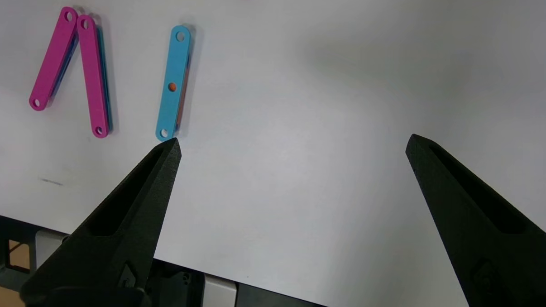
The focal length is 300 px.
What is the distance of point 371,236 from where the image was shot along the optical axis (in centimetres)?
31.2

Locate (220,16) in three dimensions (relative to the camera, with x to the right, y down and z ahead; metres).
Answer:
(-0.051, -0.133, 0.288)

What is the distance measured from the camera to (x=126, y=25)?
12.17 inches

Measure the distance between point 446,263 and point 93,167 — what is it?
42.0cm

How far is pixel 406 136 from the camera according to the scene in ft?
0.920

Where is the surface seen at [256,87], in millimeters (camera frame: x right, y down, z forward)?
(-16, -66, 297)

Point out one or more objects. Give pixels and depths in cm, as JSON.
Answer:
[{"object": "blue strip", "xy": [172, 82], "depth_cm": 30.3}]

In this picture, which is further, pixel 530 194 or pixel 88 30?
pixel 88 30

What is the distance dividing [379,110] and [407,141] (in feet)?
0.130

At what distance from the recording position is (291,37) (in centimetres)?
27.9

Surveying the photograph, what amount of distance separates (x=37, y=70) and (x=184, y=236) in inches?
10.32

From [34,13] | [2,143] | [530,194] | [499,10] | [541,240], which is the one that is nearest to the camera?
[541,240]

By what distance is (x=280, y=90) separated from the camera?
294 millimetres

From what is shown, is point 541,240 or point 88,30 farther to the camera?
point 88,30

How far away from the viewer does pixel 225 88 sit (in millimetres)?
304

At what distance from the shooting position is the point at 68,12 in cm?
30.7

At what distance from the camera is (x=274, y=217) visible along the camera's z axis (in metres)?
0.330

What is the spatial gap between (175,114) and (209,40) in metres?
0.083
